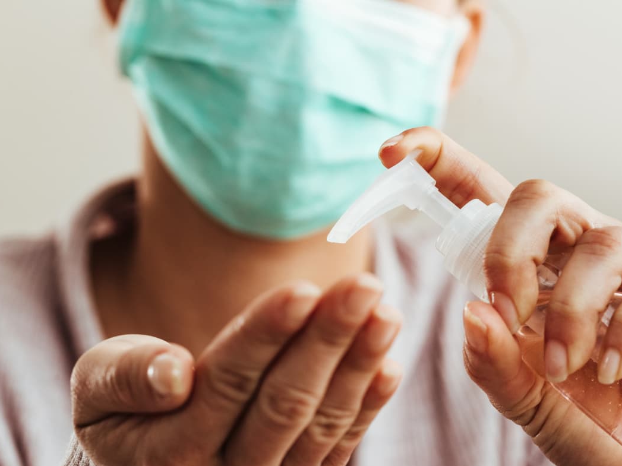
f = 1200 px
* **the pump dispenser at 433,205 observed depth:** 0.40 m.
